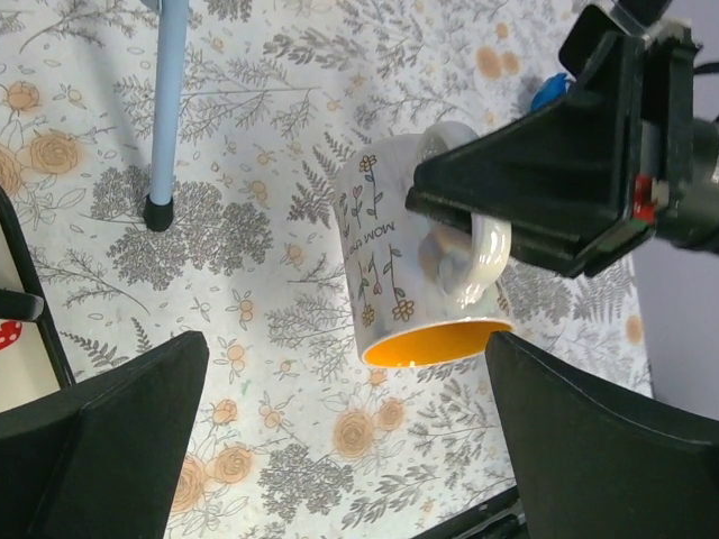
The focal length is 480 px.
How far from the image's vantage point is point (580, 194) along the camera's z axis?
19.5cm

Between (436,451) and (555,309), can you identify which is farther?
(555,309)

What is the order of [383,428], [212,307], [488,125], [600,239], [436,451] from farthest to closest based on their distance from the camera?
1. [488,125]
2. [436,451]
3. [383,428]
4. [212,307]
5. [600,239]

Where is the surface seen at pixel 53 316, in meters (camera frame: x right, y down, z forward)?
(-0.195, 0.030, 0.304)

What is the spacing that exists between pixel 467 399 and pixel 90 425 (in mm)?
447

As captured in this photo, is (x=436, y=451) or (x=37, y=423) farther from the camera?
(x=436, y=451)

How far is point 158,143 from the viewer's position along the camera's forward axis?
0.933 ft

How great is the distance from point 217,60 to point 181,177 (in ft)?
0.338

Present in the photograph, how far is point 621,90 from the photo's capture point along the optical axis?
0.668 ft

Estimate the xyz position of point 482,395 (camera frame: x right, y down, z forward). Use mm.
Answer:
(127, 131, 499)

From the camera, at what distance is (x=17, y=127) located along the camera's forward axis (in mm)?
304

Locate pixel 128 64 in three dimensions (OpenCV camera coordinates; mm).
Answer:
(-166, -147, 345)

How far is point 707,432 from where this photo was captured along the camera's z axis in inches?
2.72

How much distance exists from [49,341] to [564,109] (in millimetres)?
307

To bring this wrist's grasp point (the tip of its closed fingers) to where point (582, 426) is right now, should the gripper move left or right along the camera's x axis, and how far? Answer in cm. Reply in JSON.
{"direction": "right", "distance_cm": 4.4}

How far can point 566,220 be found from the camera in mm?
194

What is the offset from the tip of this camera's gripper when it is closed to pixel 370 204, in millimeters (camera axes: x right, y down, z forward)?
(9, -54, 107)

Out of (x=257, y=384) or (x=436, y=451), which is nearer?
(x=257, y=384)

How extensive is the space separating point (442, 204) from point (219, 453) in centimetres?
25.5

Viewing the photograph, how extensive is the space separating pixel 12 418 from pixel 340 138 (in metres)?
0.388

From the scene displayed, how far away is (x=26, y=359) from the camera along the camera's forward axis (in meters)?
0.289

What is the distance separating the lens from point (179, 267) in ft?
1.145

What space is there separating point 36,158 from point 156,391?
0.275 m

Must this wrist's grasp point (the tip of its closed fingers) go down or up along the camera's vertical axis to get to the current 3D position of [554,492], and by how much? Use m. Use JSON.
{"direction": "down", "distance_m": 0.027}

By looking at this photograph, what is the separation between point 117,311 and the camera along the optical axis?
1.062ft

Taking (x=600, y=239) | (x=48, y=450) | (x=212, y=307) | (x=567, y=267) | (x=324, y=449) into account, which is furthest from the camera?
(x=324, y=449)

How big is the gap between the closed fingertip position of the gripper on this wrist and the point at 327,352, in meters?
0.264
